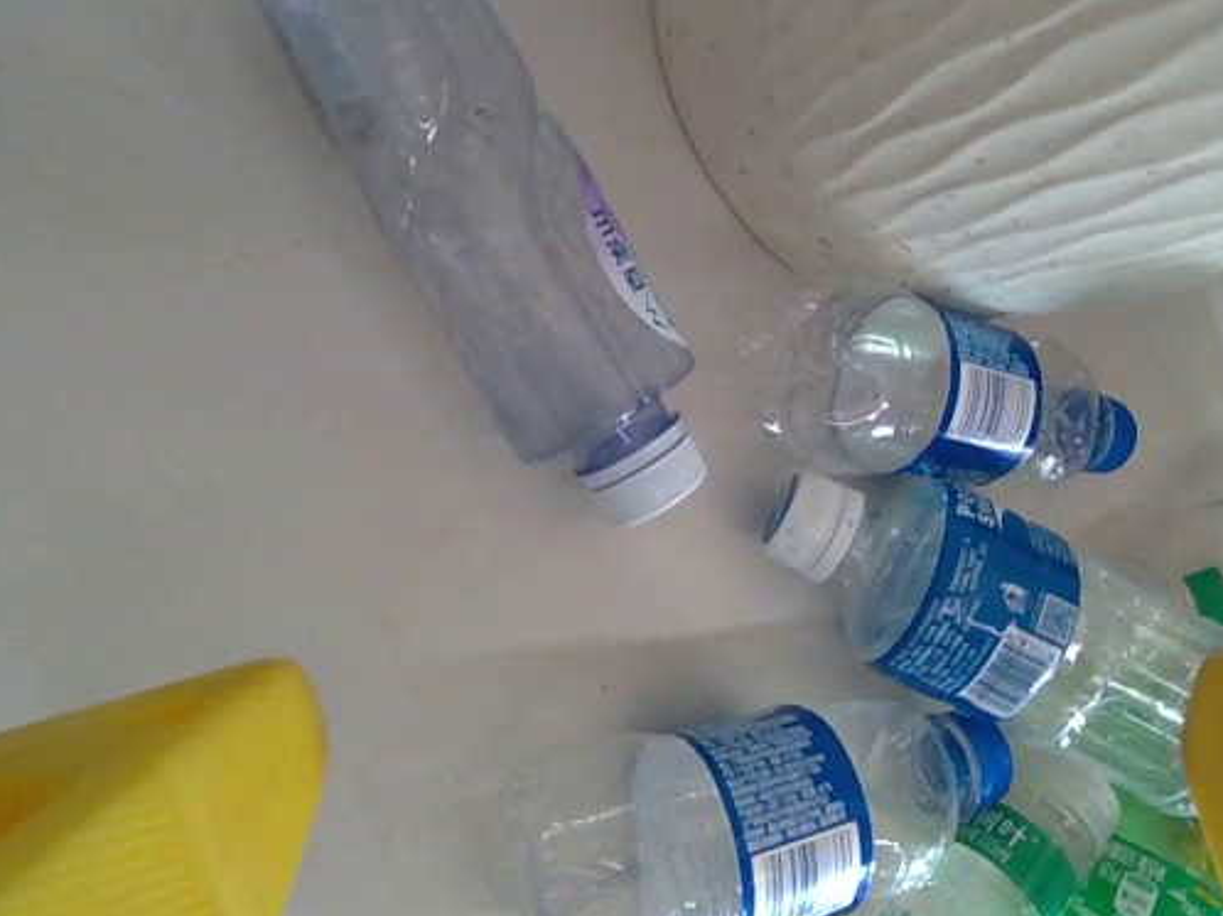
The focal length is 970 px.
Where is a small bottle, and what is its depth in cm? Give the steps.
Position in the image: (971, 602)
Endpoints: (960, 709), (1045, 532)
Apparent size = √((1045 − 960)² + (709 − 532)²) = 196 px
Physical size ≈ 5.9 cm
Distance = focal length × physical size / apparent size = 970 × 5.9 / 196 = 29.2 cm
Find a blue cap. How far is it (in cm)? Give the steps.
Position in the image: (1118, 426)
Endpoints: (1108, 470), (1122, 403)
Apparent size = √((1122 − 1108)² + (470 − 403)²) = 68 px
Physical size ≈ 2.5 cm
Distance = focal length × physical size / apparent size = 970 × 2.5 / 68 = 35.7 cm
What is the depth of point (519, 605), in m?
0.273
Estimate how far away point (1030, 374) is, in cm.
31.1
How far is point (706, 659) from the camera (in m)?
0.298
